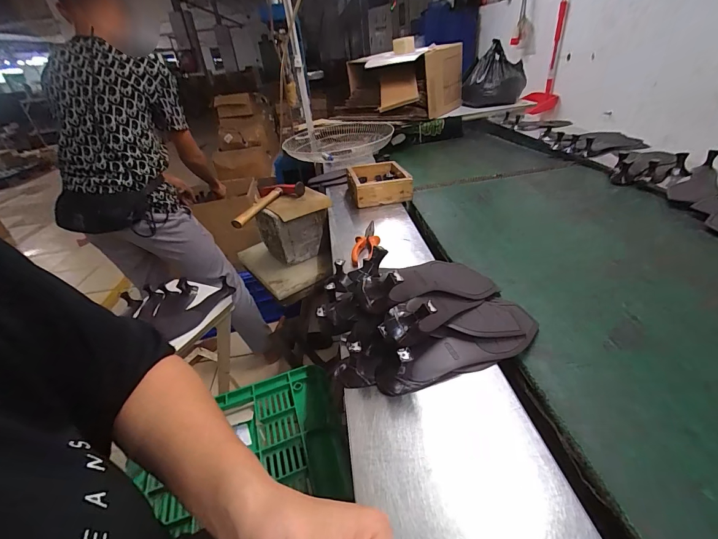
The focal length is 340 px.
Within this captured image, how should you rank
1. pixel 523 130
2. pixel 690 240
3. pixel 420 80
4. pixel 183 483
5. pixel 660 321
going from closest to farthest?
pixel 183 483
pixel 660 321
pixel 690 240
pixel 523 130
pixel 420 80

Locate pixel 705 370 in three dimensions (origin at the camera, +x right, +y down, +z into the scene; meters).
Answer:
(0.428, 0.125, 0.425)

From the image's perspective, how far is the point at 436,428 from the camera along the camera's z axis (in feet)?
1.246

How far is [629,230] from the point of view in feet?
2.325

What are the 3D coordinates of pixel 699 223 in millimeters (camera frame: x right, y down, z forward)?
(676, -91, 682)

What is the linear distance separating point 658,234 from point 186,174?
1.656 meters

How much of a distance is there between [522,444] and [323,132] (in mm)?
1532

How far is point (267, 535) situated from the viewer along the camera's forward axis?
19.0cm

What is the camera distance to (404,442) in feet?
1.209

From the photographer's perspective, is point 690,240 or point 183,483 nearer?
point 183,483

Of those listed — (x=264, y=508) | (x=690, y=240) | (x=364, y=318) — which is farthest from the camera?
(x=690, y=240)

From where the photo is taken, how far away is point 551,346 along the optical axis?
18.71 inches

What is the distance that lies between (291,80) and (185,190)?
76.3cm

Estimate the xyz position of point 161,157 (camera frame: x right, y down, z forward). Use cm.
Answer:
(-64.7, -36.6, 112.4)

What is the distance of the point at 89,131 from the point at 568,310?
1.305 meters

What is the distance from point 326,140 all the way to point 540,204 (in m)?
0.999

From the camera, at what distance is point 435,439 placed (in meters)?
0.369

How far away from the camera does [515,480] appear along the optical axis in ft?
1.075

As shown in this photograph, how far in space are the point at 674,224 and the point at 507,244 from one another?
342 mm

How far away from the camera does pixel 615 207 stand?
2.644ft

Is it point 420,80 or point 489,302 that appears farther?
point 420,80

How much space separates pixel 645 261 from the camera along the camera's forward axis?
0.620 metres

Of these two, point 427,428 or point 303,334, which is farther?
point 303,334
